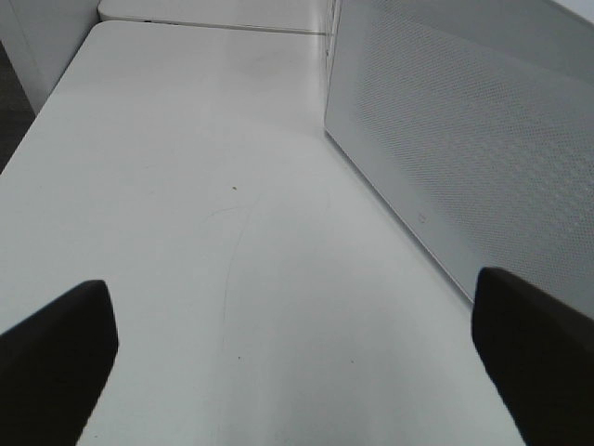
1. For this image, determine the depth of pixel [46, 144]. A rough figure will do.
I'd estimate 0.53 meters.
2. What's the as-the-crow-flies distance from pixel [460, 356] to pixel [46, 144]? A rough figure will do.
0.49 meters
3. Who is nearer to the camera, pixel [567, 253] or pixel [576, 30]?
Pixel [576, 30], it seems.
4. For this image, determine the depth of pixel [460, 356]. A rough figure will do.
The camera is 0.38 meters from pixel [460, 356].
